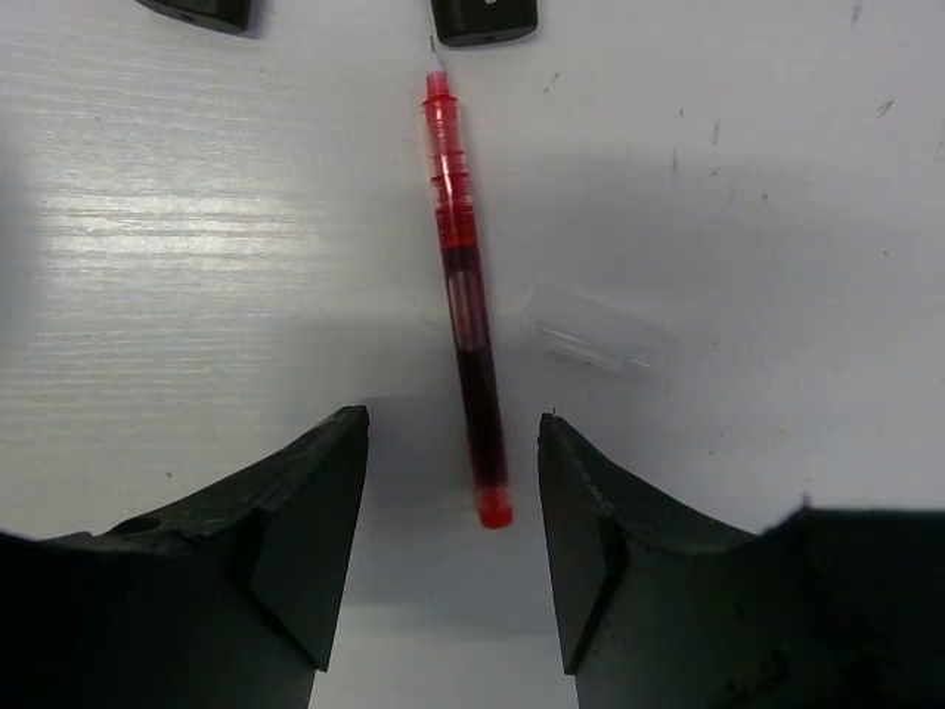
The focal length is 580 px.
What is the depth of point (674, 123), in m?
0.15
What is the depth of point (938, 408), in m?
0.18
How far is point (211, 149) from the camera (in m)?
0.14
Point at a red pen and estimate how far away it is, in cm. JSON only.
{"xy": [440, 107], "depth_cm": 13.6}
